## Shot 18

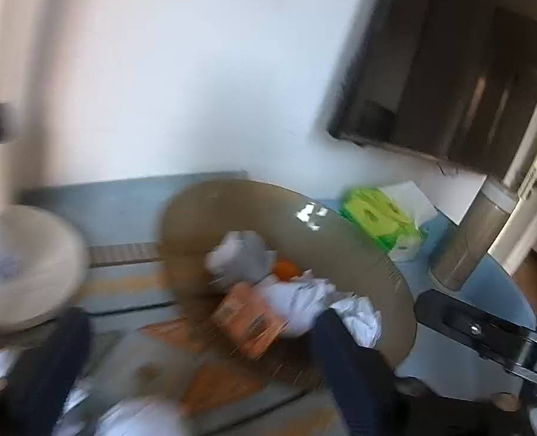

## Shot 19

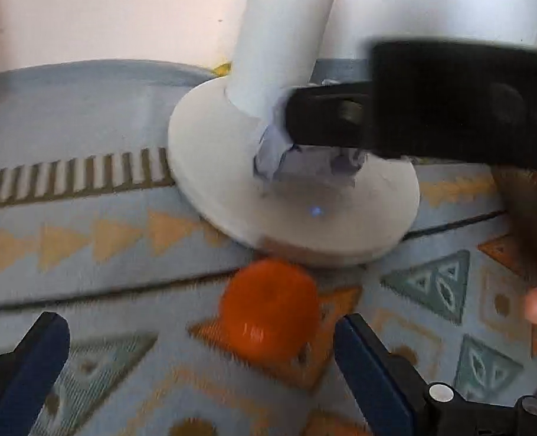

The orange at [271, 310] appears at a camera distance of 12.1 cm.
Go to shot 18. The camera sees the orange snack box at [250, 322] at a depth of 27.3 cm.
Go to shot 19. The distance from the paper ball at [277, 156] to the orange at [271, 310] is 7.0 cm.
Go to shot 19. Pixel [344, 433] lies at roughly 12.3 cm from the camera.
